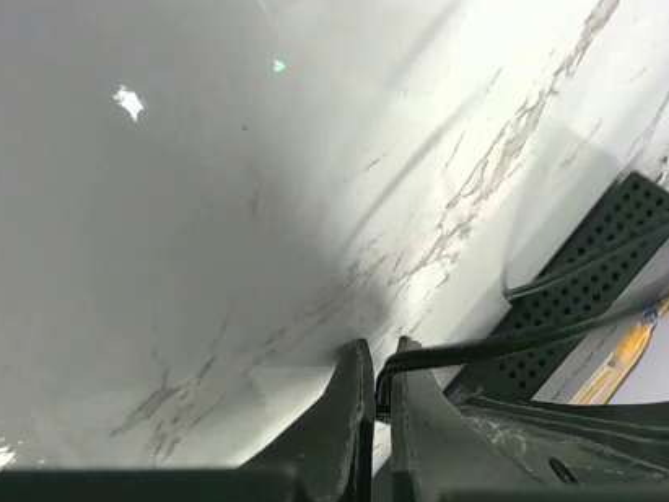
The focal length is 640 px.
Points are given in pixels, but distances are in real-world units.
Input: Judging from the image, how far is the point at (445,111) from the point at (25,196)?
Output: 7.2 centimeters
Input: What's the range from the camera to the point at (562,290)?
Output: 22.4 centimeters
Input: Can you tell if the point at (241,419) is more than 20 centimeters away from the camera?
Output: no
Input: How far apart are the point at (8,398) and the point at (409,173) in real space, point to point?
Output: 7.4 centimeters
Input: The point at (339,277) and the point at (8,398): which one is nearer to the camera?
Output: the point at (8,398)
